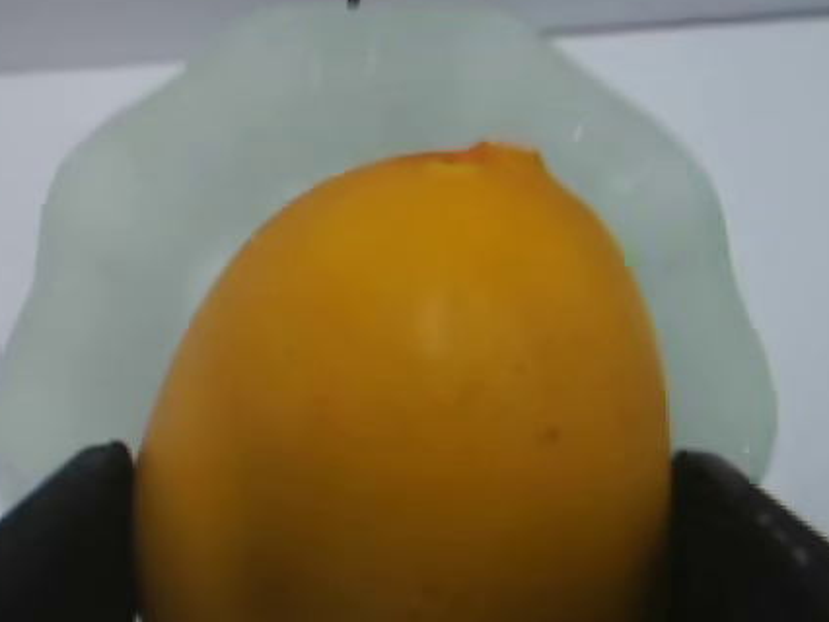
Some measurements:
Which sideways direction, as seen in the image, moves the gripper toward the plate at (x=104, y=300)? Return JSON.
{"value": "left"}
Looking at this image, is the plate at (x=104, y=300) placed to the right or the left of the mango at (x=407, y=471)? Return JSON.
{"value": "left"}
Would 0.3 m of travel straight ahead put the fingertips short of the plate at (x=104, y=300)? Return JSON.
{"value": false}
